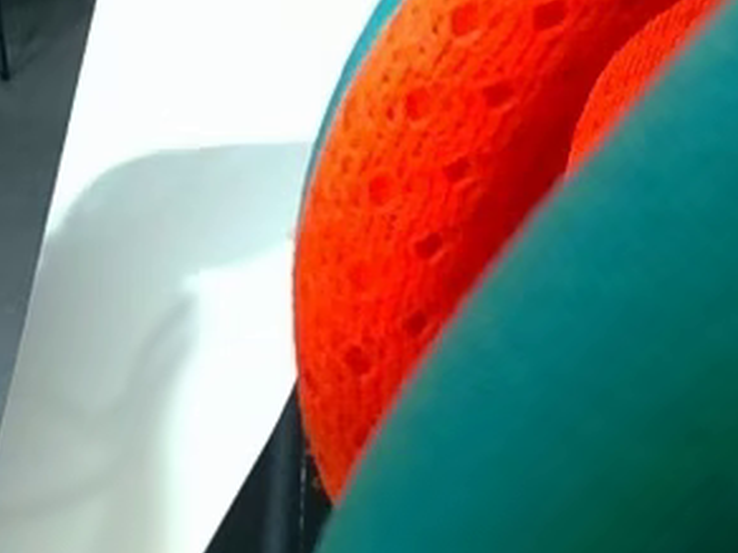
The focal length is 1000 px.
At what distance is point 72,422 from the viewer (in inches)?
13.76

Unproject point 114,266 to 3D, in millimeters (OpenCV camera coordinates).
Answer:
(-105, -4, 410)

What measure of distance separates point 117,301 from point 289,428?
33.7 cm

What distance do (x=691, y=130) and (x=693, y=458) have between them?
0.053ft

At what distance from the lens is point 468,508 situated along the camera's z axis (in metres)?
0.051

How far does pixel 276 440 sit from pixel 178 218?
0.371 meters

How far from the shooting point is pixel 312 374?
0.064 m

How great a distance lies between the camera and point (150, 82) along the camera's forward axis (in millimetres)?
522

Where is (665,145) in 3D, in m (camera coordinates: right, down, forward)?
(0.015, -0.006, 0.049)

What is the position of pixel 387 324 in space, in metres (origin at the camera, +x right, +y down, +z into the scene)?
(0.001, 0.003, 0.060)

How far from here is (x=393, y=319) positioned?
60 millimetres

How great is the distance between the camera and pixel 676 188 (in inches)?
1.91

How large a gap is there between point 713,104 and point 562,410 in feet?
0.055

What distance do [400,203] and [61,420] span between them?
0.316 m

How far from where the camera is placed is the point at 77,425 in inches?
13.73

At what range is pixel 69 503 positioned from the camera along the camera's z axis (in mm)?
326

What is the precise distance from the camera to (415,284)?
2.33 inches
